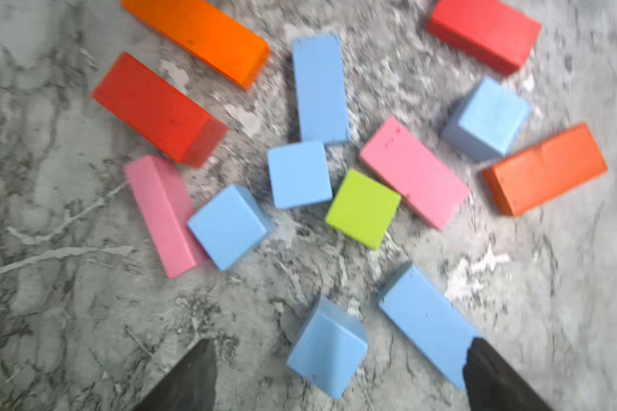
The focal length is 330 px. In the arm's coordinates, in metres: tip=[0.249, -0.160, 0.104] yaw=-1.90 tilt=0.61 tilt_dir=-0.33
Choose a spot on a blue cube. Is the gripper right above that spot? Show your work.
Blue cube: pixel (327, 347)
Going straight down, the gripper lands at: (335, 284)
Error right in the picture: about -0.004 m
Error up in the picture: about -0.022 m
Picture right, in the arm's axes = (cos(yaw), sin(yaw)) = (cos(-1.90), sin(-1.90)) = (-0.323, -0.946)
Picture up, in the arm's axes = (-sin(yaw), cos(yaw)) = (0.946, -0.323)
Move = error right * picture right + error up * picture up = -0.004 * (-0.323, -0.946) + (-0.022) * (0.946, -0.323) = (-0.020, 0.011) m
New position = tip + move = (0.249, -0.160) + (-0.020, 0.011) = (0.229, -0.149) m
Length of the move = sqrt((-0.020)^2 + 0.011^2) = 0.023 m
Lined up (within 0.02 m)? 0.023 >= 0.02, so no
